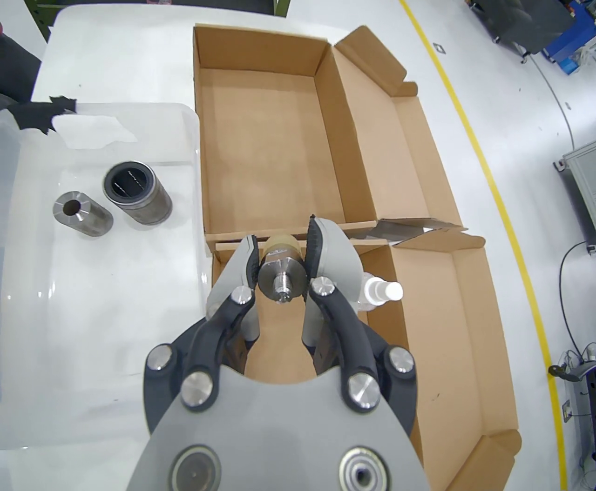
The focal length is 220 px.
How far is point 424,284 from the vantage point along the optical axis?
0.31 m

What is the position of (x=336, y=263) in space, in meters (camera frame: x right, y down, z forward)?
(0.021, 0.012, 0.101)

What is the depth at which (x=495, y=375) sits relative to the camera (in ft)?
1.13

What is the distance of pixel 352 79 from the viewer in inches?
14.24

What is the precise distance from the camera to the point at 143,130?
0.810ft

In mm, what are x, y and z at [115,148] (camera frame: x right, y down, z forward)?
(-215, -109, 265)

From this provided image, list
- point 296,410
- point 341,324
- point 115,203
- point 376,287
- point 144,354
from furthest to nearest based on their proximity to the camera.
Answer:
point 144,354 → point 115,203 → point 376,287 → point 341,324 → point 296,410

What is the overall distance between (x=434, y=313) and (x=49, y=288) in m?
0.49

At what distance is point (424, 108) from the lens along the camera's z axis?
57.84 inches

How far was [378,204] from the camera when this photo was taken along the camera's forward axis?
29.6 centimetres

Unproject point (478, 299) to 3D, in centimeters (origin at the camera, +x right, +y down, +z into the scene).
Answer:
(33.6, 11.2, 37.6)

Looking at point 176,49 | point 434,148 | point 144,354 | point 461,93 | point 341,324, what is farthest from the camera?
point 461,93

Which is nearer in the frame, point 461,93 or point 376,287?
point 376,287

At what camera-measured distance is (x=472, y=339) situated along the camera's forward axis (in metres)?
0.36

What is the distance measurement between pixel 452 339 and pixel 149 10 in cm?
76.2

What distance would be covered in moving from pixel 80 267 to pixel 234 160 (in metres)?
0.24

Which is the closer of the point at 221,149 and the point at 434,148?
the point at 221,149

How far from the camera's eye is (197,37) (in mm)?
311

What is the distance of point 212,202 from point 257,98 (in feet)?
0.66

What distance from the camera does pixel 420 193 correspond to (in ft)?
1.39

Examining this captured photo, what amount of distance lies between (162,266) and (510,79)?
3497mm

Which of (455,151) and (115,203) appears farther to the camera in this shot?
(455,151)

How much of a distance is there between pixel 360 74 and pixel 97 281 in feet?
1.71
